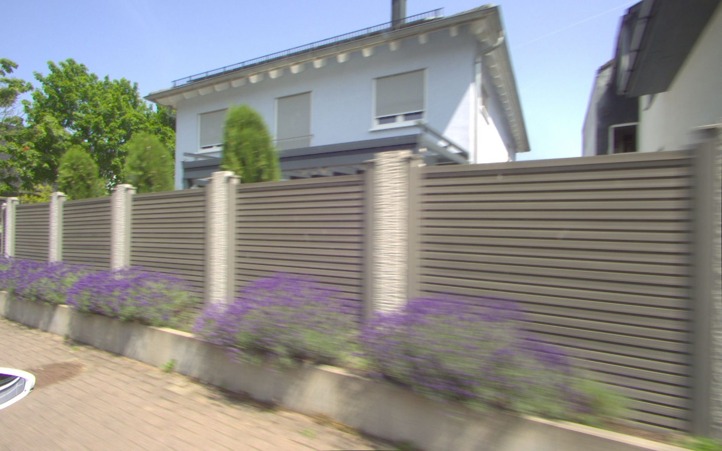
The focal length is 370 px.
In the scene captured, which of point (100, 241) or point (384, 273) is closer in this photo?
point (384, 273)

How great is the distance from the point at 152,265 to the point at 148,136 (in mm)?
2196

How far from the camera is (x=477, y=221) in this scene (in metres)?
2.96

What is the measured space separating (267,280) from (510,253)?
234cm

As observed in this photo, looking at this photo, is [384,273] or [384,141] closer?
[384,273]

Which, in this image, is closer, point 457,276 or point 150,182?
point 457,276

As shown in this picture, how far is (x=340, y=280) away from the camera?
3600 mm

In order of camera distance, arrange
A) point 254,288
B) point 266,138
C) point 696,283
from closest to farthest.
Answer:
point 696,283 → point 254,288 → point 266,138

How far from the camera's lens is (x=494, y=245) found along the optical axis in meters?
2.88

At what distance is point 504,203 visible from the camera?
285 cm

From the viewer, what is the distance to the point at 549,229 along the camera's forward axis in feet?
8.77

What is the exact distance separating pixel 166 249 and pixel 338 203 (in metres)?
2.91

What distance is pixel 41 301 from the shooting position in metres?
5.25

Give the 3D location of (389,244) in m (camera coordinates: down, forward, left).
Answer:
(0.11, 3.28, -0.25)

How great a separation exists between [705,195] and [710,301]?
0.61 metres

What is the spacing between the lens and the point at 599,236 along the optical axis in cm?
253

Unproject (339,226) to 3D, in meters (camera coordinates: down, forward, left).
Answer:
(-0.05, 3.63, 0.22)

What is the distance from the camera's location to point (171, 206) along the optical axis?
5.08 m

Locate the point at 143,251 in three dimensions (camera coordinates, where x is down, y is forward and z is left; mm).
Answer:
(266, 5385, 3177)

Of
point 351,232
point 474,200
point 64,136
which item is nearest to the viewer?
point 474,200

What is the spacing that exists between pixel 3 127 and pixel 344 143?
2193cm

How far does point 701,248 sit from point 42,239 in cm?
970

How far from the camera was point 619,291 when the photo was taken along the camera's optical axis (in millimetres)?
2436
